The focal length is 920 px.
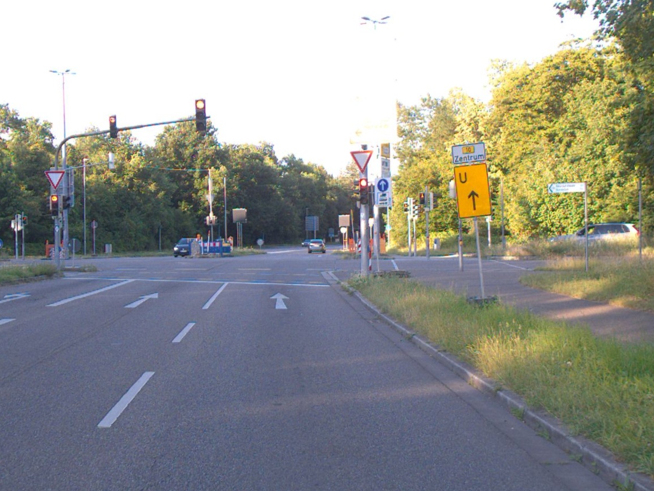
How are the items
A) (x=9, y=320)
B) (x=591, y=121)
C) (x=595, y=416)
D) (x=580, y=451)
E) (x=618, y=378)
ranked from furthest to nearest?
(x=591, y=121) > (x=9, y=320) > (x=618, y=378) > (x=595, y=416) > (x=580, y=451)

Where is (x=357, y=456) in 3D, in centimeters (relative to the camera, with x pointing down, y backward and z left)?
(140, -646, -21)

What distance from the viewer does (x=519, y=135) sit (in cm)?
7886

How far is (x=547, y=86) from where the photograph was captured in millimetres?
76238

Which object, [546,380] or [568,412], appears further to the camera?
[546,380]

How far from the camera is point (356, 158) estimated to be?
1191 inches

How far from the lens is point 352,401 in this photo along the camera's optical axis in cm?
849

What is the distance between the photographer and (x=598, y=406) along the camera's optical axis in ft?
24.7

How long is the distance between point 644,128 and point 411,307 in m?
6.20

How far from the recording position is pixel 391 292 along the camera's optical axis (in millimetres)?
20289

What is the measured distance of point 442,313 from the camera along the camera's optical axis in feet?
47.3

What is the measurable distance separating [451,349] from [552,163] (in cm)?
5963

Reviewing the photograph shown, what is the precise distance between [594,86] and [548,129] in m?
4.62

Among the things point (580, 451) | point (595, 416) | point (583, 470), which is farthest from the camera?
point (595, 416)

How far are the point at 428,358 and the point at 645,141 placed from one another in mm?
8614

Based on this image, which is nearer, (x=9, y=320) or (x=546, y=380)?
(x=546, y=380)

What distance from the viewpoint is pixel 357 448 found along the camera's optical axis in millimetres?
6653

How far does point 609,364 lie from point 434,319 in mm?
4378

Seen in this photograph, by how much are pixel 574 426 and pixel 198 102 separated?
93.4ft

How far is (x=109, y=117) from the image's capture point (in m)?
35.3

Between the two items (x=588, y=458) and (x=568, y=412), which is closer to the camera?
(x=588, y=458)

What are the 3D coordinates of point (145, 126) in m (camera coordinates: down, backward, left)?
(-4.40, -35.21, 7.02)

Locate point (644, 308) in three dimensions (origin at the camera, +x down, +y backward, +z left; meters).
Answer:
(1.05, -16.34, -5.53)
